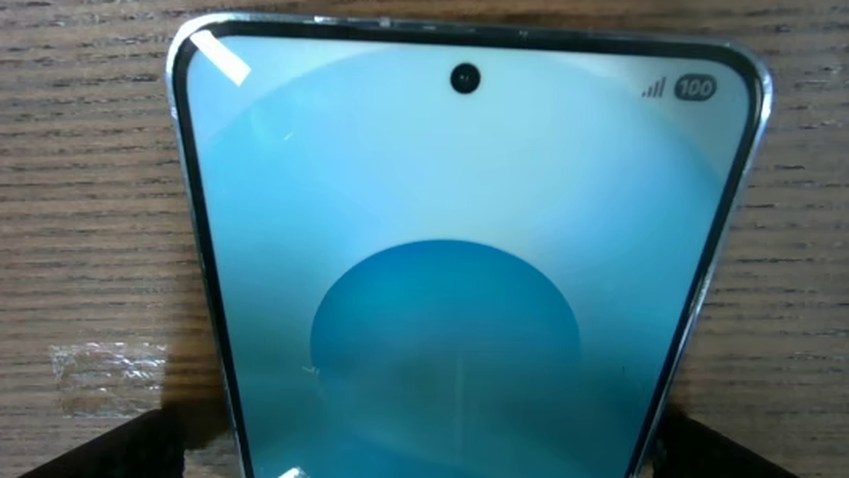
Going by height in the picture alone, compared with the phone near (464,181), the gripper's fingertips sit lower.
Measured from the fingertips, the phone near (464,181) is 52 millimeters away.
